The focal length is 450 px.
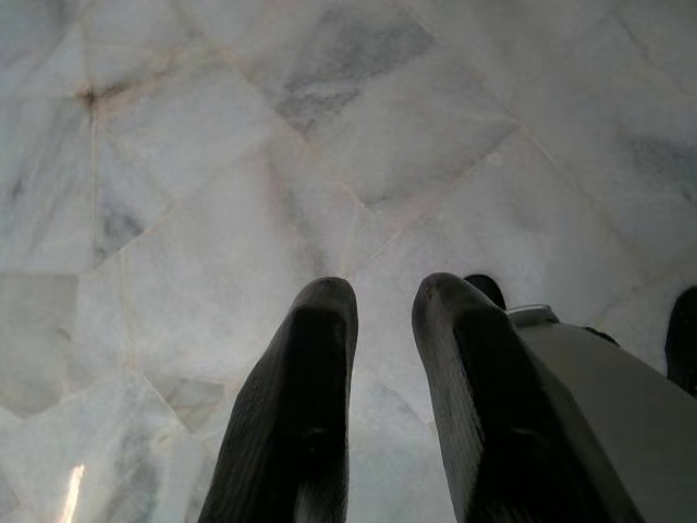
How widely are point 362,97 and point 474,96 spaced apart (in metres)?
0.169

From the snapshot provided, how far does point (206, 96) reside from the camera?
0.746 m

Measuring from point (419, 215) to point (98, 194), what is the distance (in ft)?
1.865

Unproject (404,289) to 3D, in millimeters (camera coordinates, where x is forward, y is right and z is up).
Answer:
(666, 79, -43)

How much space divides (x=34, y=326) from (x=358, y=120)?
0.692m

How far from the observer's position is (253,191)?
721mm

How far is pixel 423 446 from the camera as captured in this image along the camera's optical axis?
2.138 ft

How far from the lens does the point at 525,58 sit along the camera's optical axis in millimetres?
644

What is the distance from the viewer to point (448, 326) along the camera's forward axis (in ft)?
0.244

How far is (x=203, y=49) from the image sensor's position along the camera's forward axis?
754mm

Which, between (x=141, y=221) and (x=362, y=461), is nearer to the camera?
(x=362, y=461)

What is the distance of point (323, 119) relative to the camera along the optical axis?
0.700 m

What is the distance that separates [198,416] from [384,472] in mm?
315

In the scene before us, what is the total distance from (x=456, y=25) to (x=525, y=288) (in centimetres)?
40.5

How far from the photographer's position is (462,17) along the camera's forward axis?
0.663 metres

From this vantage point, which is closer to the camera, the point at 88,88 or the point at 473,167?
the point at 473,167

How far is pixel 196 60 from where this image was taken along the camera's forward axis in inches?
29.74

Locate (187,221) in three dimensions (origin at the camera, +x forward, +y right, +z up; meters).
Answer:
(0.744, -0.276, 0.066)

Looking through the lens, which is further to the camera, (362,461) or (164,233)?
(164,233)

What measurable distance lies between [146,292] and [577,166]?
2.330ft

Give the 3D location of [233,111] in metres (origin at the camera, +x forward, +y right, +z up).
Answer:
(0.732, -0.196, 0.247)
